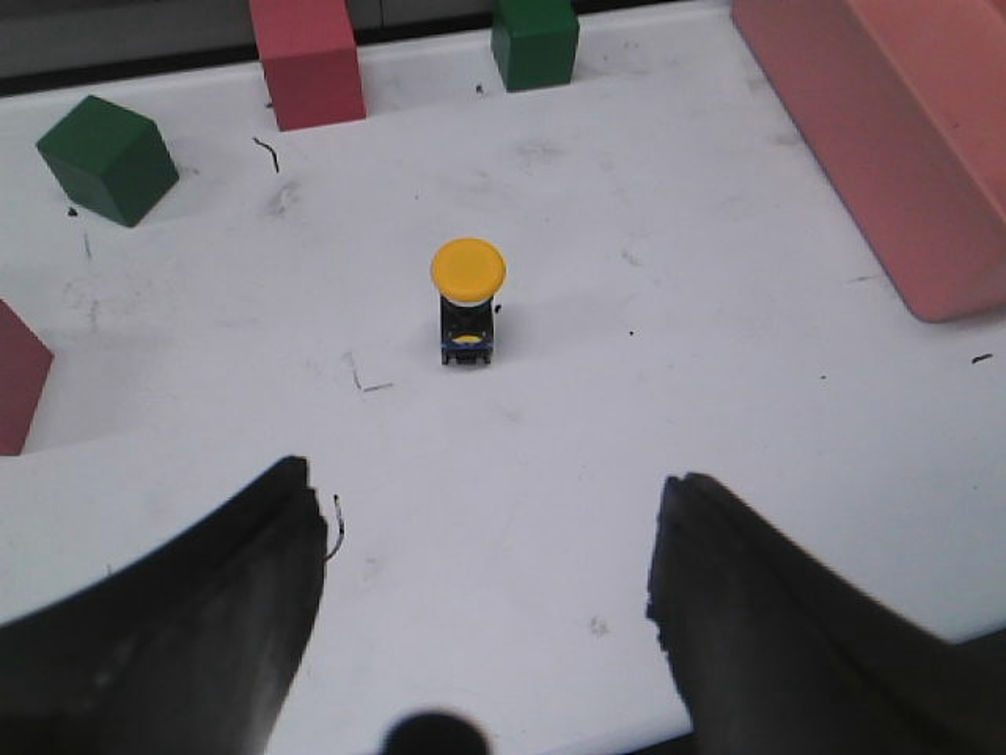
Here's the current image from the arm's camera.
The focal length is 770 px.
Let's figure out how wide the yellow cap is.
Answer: It's about 3.7 cm across.
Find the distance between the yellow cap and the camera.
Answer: 38.2 cm.
